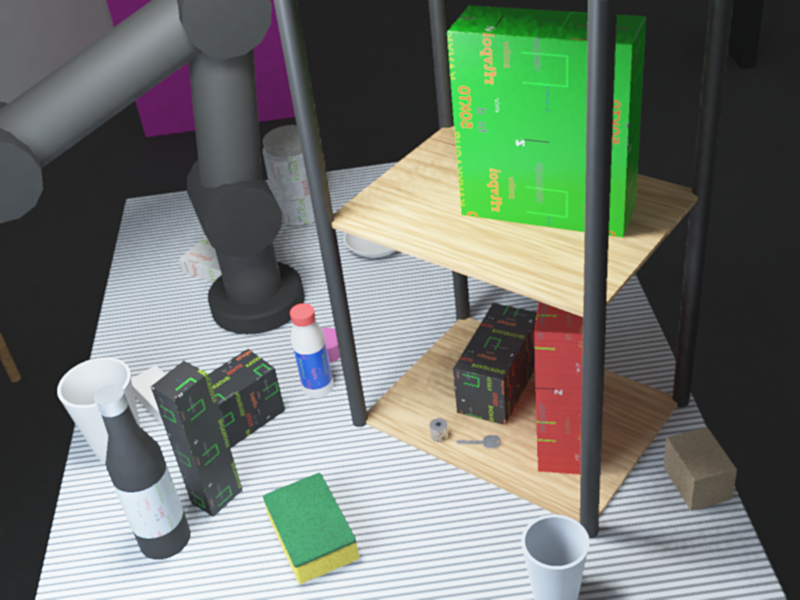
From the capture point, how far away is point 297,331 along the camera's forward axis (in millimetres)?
1252

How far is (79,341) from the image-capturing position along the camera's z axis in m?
2.849

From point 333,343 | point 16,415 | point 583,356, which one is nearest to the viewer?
point 583,356

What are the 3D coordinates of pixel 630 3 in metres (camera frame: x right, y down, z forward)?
(0.981, -1.262, 4.274)

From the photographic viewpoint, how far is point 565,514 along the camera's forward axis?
1.117 metres

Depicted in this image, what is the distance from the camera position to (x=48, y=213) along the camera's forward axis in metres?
3.411

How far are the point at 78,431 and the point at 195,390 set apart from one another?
317 millimetres

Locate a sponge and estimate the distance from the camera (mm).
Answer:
(310, 527), 1101 mm

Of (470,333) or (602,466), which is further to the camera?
(470,333)

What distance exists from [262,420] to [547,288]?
1.576 ft

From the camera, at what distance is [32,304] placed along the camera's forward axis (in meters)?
3.011

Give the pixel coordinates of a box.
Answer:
[538,115]

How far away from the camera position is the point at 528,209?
102.2 centimetres

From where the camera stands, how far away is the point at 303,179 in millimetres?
1576

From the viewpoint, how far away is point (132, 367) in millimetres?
1398

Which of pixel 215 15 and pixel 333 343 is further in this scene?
pixel 333 343

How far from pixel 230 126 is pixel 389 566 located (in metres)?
0.570

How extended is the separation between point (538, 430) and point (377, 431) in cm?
22.5

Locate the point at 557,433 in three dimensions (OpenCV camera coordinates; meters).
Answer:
(0.176, 0.149, 1.123)
